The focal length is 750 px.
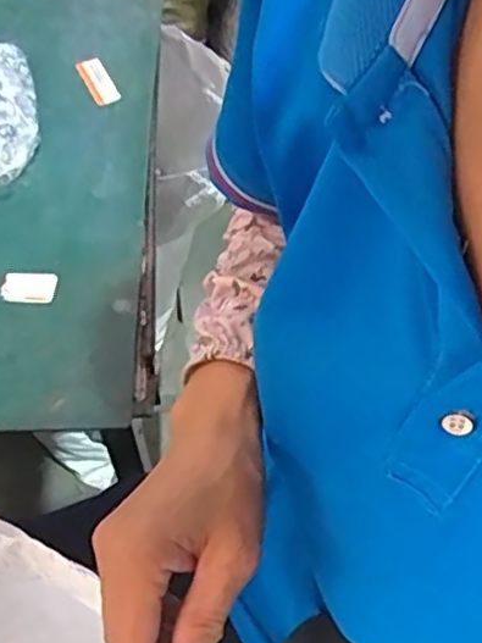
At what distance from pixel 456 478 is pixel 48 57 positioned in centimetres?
69.2

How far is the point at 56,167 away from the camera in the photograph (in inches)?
27.72

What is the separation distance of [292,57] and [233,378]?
0.526 feet

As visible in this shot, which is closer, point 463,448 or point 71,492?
point 463,448

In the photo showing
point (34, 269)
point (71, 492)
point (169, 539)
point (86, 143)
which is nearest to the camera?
point (169, 539)

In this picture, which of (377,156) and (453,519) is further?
(453,519)

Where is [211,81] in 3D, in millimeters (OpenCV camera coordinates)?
(-34, -281, 897)

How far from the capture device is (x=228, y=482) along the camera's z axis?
0.34 meters

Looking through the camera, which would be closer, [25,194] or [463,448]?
[463,448]

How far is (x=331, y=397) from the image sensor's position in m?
0.29

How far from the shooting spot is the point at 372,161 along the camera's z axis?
210mm

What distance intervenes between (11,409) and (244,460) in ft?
0.84

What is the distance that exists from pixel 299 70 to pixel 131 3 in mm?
628

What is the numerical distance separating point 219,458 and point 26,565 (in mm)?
159

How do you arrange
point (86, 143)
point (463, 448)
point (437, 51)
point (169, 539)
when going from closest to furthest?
point (437, 51) < point (463, 448) < point (169, 539) < point (86, 143)

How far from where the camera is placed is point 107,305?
1.972 ft

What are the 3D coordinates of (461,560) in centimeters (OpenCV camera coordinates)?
(8.0, 8.6, 26.4)

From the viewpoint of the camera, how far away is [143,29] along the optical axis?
2.645ft

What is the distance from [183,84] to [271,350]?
2.445 ft

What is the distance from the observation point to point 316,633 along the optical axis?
1.358ft

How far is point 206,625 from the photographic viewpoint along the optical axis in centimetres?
32.0

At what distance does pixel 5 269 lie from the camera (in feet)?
2.08

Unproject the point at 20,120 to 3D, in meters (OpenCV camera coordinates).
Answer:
(-0.209, -0.189, 0.721)
